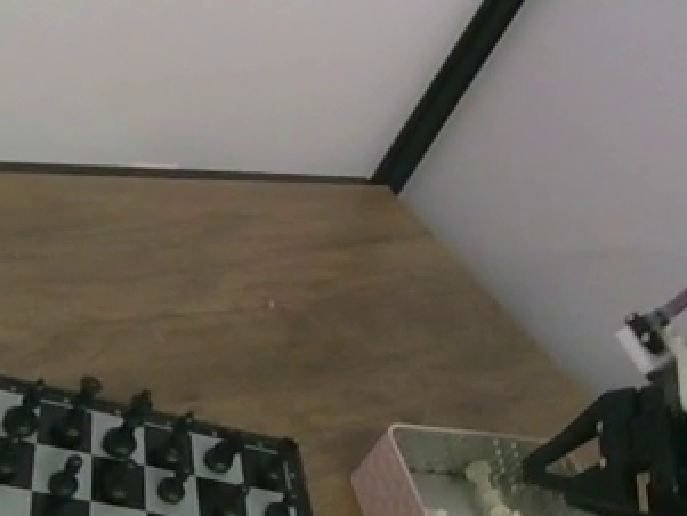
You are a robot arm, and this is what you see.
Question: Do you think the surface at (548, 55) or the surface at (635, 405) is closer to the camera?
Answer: The surface at (635, 405).

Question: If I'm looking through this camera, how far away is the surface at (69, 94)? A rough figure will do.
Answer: The surface at (69, 94) sits about 723 mm away.

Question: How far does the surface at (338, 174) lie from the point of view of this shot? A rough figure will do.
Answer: I'd estimate 1039 mm.

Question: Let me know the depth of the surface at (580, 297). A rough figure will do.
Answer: 940 mm.

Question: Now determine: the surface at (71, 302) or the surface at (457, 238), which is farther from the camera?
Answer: That would be the surface at (457, 238).

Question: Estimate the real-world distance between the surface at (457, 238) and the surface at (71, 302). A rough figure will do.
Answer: approx 536 mm

